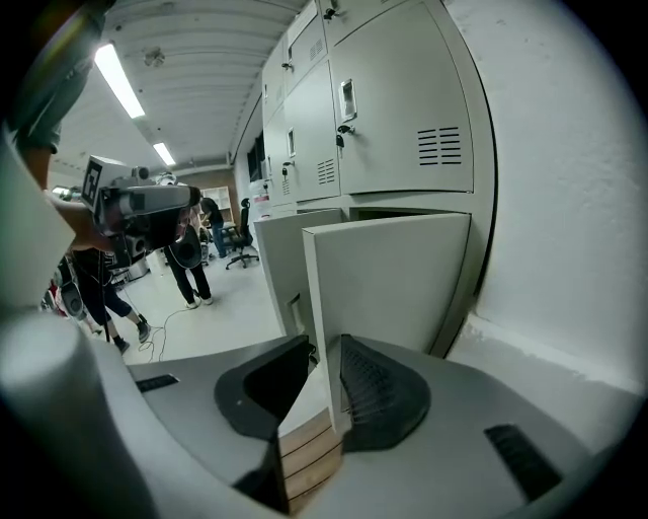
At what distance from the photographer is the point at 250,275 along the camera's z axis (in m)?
2.44

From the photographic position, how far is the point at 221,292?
6.489 ft

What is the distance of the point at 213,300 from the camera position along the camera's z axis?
1796 mm

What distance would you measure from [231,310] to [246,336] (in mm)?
499

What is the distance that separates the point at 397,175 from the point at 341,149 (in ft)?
0.50

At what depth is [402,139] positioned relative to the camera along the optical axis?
0.692ft

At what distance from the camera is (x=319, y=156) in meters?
0.39

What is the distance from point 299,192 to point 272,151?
0.34 m

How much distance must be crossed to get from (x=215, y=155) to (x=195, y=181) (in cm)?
93.2

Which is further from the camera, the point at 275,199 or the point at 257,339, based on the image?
the point at 257,339

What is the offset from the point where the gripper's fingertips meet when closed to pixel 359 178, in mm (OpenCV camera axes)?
(82, -231, 198)

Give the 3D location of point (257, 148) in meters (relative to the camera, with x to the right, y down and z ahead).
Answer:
(-1.470, -2.463, 2.757)

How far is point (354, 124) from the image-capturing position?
10.34 inches

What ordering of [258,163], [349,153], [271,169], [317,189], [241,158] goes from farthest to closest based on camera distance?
[241,158] → [258,163] → [271,169] → [317,189] → [349,153]

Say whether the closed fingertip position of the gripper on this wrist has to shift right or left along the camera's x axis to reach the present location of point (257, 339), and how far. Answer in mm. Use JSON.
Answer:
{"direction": "left", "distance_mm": 617}

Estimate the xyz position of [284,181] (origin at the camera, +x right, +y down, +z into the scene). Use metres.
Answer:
(-0.178, -0.344, 0.612)

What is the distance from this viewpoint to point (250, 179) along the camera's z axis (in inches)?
139.52

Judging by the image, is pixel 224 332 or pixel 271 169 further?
pixel 224 332

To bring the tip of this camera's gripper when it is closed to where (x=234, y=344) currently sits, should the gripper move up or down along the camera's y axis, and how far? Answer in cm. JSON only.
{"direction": "down", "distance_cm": 71.8}

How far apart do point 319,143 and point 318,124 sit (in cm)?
6.0

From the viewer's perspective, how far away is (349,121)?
0.879 ft

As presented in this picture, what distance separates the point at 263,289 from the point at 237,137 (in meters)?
3.46

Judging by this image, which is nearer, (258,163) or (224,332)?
(224,332)

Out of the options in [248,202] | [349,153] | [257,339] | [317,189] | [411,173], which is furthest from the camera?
[248,202]

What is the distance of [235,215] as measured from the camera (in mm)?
4251

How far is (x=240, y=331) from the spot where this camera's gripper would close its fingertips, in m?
1.62

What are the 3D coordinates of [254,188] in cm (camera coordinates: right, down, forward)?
(-87.9, -91.5, 171.7)
